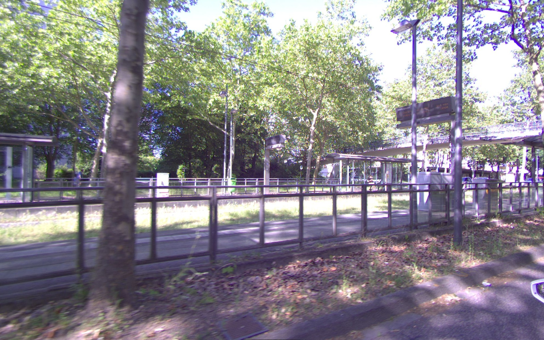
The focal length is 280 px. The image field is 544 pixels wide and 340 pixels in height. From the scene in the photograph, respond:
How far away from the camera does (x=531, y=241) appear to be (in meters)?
5.66

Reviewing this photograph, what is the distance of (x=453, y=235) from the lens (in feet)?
17.7

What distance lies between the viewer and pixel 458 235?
18.2 ft

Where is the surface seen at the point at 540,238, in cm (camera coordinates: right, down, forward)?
(572, 137, 599)

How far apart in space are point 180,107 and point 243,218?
1033 inches

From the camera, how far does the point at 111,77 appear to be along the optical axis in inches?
97.9

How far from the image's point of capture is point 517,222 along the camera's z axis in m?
7.47

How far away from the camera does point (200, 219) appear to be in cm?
839

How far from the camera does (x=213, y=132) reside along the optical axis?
106ft

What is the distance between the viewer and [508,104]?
38.4 meters

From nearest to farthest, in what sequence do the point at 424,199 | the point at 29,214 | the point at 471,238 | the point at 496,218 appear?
the point at 471,238, the point at 424,199, the point at 496,218, the point at 29,214

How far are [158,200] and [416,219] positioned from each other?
17.7 ft

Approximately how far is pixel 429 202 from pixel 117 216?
8200 millimetres

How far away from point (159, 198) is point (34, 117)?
3455 centimetres

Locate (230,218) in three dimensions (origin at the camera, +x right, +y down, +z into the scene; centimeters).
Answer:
(-137, 140, 883)

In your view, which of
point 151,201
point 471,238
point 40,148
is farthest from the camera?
point 40,148

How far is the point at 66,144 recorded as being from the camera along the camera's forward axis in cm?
3604

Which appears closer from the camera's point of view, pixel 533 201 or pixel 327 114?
pixel 533 201

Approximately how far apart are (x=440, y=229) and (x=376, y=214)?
5.60ft

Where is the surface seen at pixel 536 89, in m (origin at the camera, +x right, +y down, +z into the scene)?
(8.55, -2.57, 9.10)

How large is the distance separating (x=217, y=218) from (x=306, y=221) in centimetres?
341

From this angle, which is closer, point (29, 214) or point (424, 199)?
point (424, 199)
